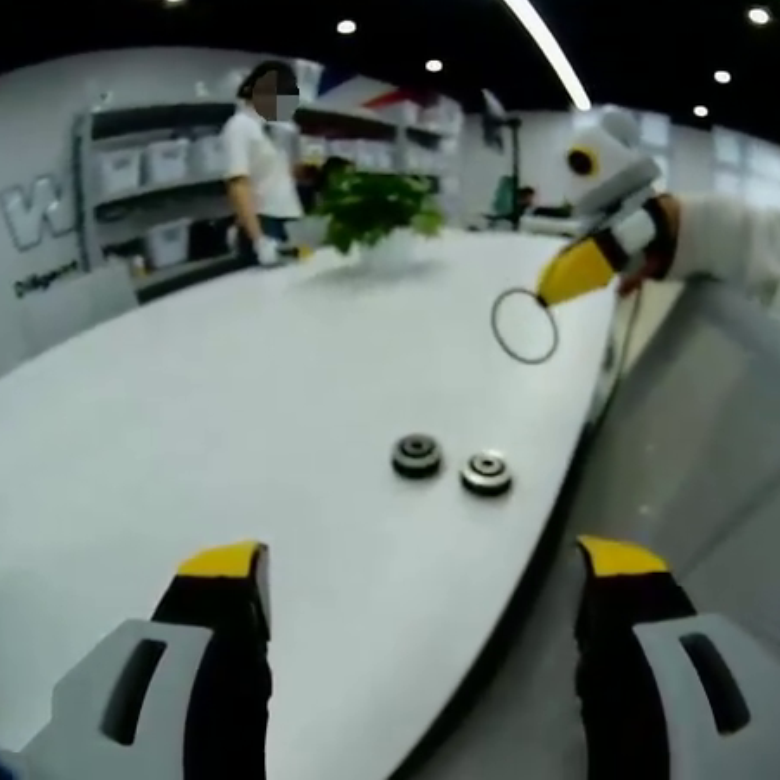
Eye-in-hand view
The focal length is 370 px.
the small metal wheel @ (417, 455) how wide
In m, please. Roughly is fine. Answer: 0.04 m
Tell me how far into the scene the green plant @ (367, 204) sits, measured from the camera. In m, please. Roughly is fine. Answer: 0.84 m
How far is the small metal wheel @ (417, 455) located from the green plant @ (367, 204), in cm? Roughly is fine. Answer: 74 cm
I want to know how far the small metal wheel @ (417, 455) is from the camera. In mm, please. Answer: 303 mm
